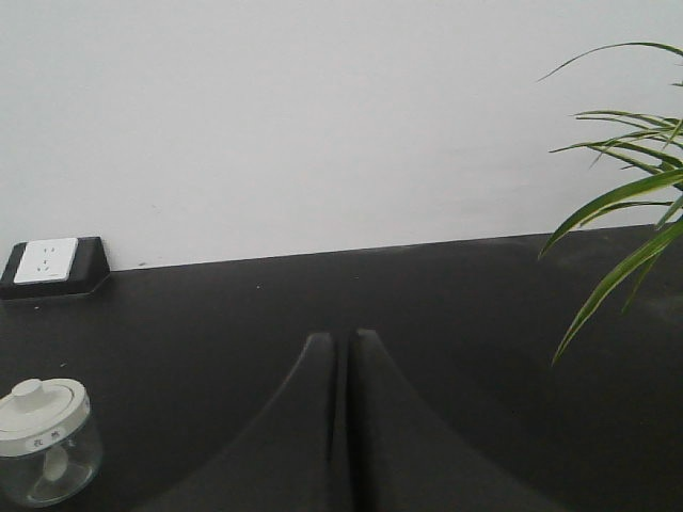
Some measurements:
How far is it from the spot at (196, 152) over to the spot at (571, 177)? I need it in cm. 64.9 cm
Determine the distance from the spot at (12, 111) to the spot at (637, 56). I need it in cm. 100.3 cm
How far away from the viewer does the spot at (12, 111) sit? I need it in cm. 83.4 cm
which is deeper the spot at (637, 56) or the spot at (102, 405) the spot at (637, 56)
